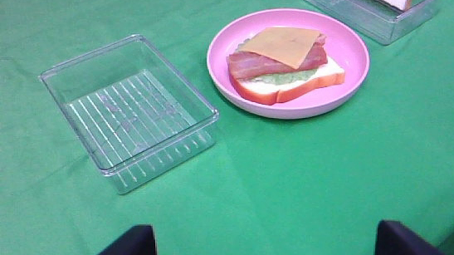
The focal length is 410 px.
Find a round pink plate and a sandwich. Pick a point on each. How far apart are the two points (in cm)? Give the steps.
Round pink plate: pixel (345, 47), depth ≈ 56.9 cm
Sandwich: pixel (283, 62), depth ≈ 51.9 cm
Gap in the image plane ≈ 9.4 cm
Depth gap = 56.9 − 51.9 = 5.0 cm
Total distance = √(gap in the image plane² + depth gap²) = √(9.4² + 5.0²) = 10.6 cm
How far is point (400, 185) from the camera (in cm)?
43.6
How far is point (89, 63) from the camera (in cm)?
51.3
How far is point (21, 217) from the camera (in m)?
0.413
